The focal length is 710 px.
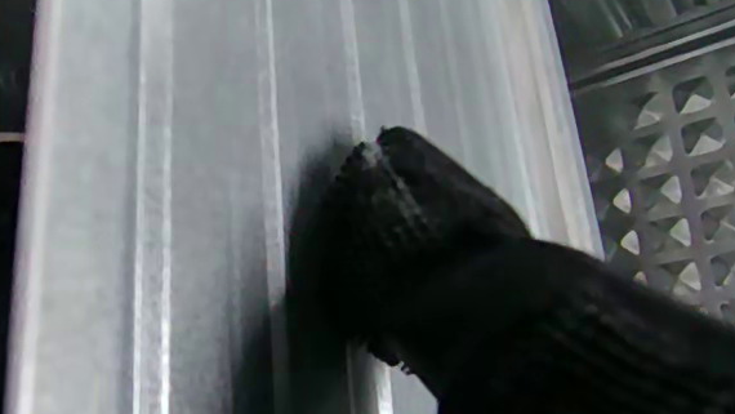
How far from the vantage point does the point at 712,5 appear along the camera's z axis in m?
0.353

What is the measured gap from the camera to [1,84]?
11.5 centimetres

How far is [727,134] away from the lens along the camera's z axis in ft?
1.154

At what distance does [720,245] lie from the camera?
0.346m

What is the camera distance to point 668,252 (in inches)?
14.01
